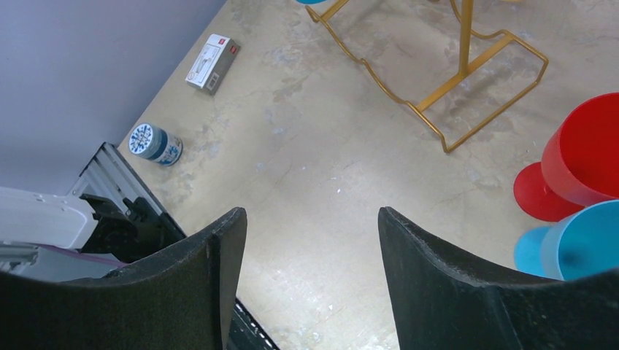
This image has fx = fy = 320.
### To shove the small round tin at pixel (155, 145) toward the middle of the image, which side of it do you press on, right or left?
Left

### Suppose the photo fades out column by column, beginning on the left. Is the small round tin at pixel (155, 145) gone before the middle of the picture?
Yes

